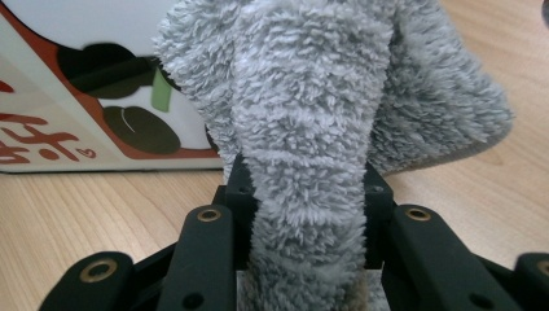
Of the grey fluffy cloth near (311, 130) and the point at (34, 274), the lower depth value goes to the grey fluffy cloth near (311, 130).
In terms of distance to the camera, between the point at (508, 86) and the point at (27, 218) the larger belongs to the point at (27, 218).
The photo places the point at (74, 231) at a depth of 19.7 centimeters.
